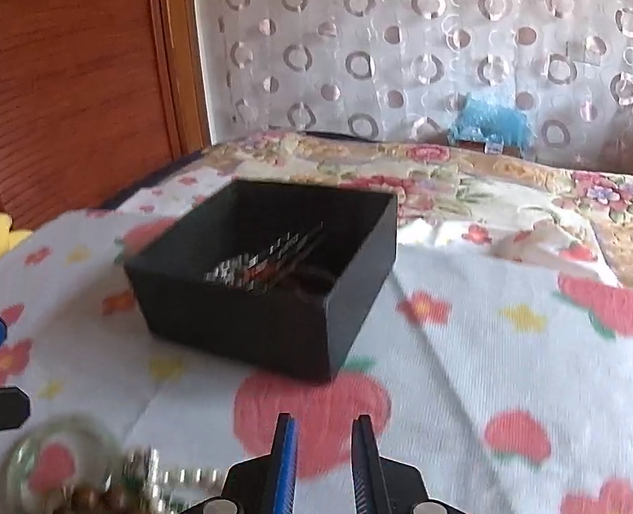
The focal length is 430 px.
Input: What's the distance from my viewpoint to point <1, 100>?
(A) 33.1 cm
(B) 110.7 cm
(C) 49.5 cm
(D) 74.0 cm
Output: (D) 74.0 cm
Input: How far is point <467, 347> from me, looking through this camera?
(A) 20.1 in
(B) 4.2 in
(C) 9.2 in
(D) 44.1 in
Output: (C) 9.2 in
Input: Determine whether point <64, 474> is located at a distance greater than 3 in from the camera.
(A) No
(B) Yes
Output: (B) Yes
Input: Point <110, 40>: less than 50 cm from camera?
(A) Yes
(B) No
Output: (B) No
